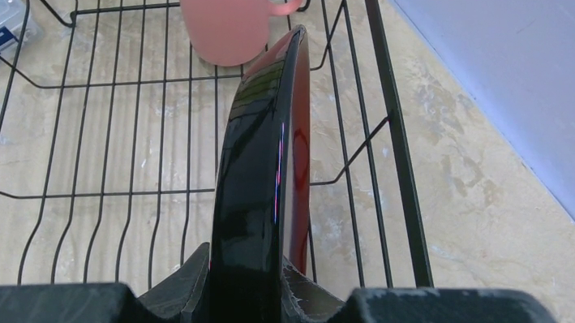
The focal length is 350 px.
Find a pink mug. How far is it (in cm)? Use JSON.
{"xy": [227, 8], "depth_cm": 28.3}
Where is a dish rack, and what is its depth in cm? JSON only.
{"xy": [70, 200], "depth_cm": 34.0}
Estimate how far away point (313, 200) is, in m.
0.327
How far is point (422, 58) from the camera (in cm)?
37.4
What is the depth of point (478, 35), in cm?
33.8
